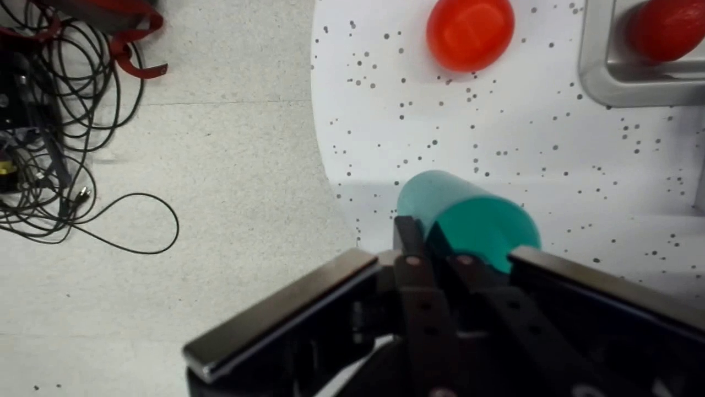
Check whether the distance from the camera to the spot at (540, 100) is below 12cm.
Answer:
no
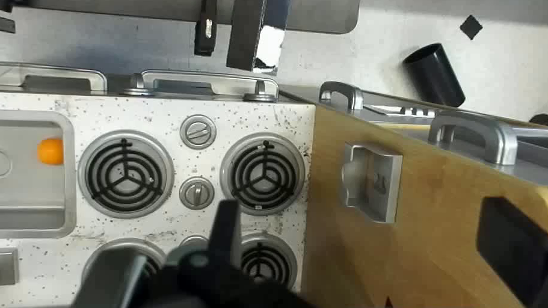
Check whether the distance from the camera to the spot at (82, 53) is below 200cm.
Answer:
yes
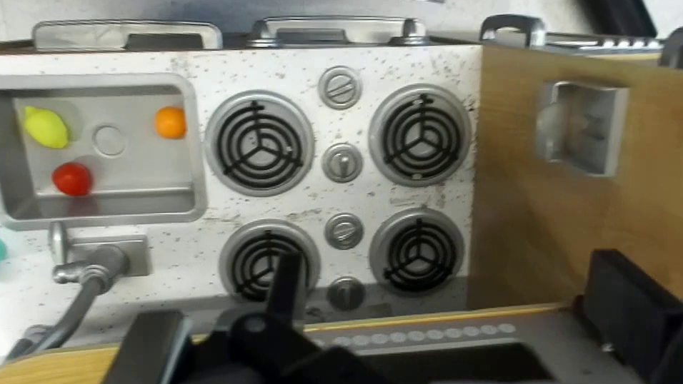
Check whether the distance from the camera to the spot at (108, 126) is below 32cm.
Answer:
no
